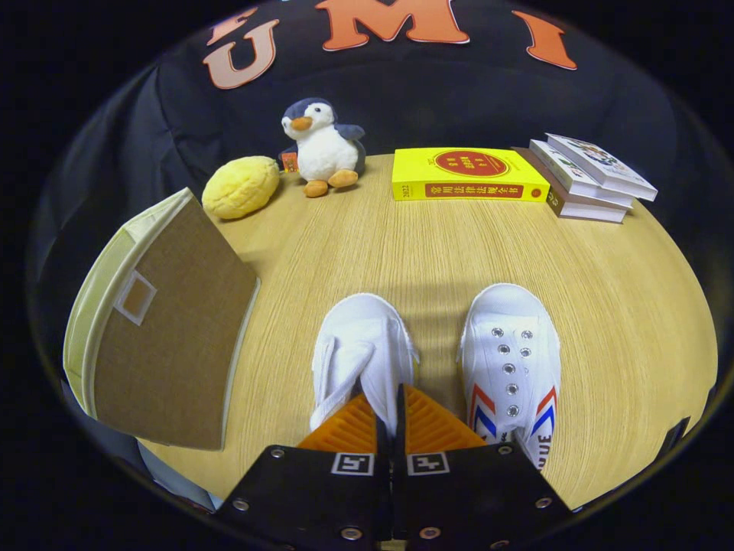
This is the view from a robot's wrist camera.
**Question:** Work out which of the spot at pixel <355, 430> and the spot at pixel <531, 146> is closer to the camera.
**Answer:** the spot at pixel <355, 430>

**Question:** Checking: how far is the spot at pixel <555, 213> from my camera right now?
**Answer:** approximately 30.6 centimeters

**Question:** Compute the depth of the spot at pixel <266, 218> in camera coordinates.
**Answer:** approximately 43.2 centimeters

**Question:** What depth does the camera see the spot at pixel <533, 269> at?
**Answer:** approximately 25.0 centimeters

